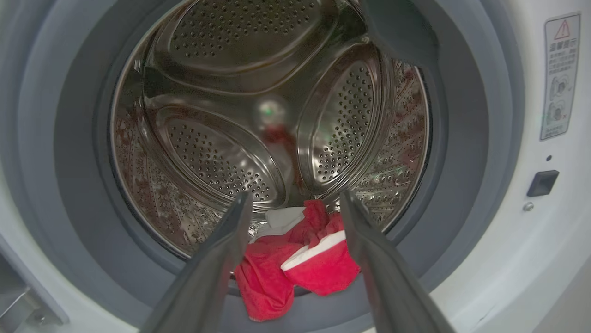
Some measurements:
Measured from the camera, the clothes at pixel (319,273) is 24.4 cm away.
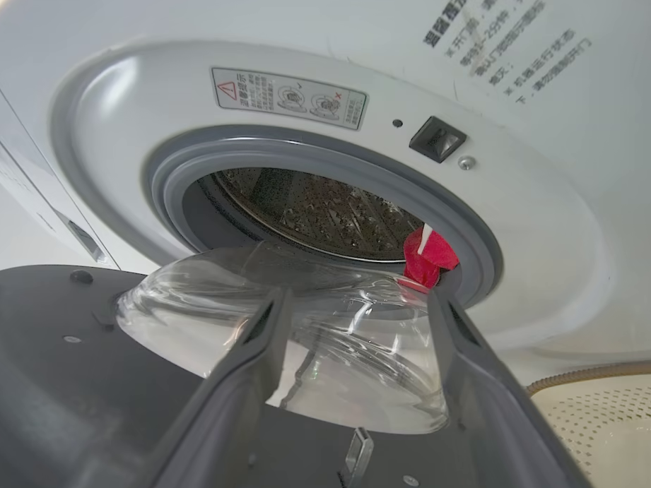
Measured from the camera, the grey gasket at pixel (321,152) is 20.8 cm away.
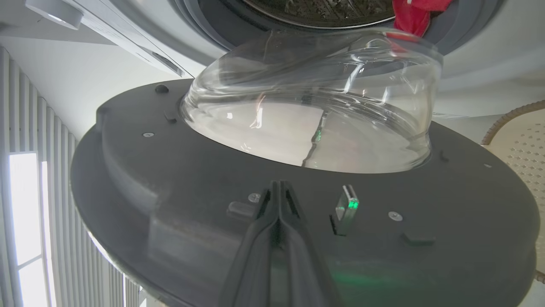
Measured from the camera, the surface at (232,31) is 31.5 cm away.
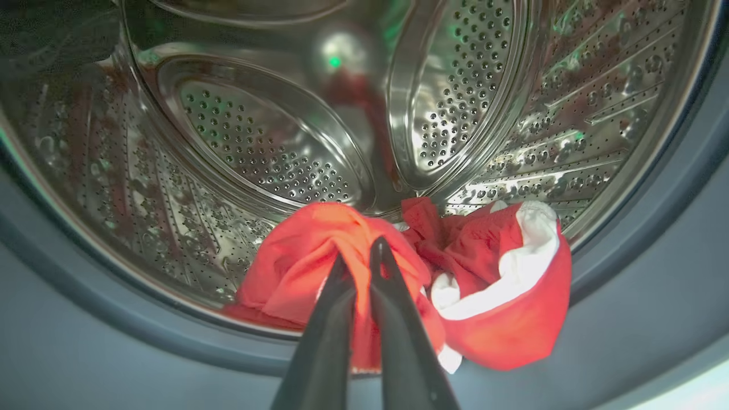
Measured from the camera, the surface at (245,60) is 33.2 cm away.
